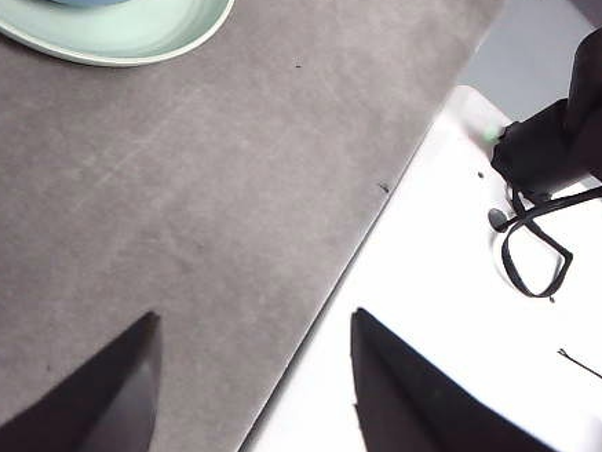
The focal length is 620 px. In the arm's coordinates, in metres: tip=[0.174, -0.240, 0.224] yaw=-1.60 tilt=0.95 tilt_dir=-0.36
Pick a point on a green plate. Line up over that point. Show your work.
Green plate: pixel (167, 22)
Where the gripper would land: (77, 450)
Error right in the image ~ 0.019 m
Error up in the image ~ 0.253 m
Image right, in the arm's axes = (cos(yaw), sin(yaw)) = (cos(-1.60), sin(-1.60)) = (-0.029, -1.000)
Image up, in the arm's axes = (-sin(yaw), cos(yaw)) = (1.000, -0.029)
Move = error right * image right + error up * image up = 0.019 * (-0.029, -1.000) + 0.253 * (1.000, -0.029) = (0.252, -0.026) m
Target = tip + move = (0.174, -0.240) + (0.252, -0.026) = (0.426, -0.266) m
Distance to move = sqrt(0.252**2 + (-0.026)**2) = 0.253 m
Lined up before the move (within 0.02 m)? 0.253 >= 0.02, so no
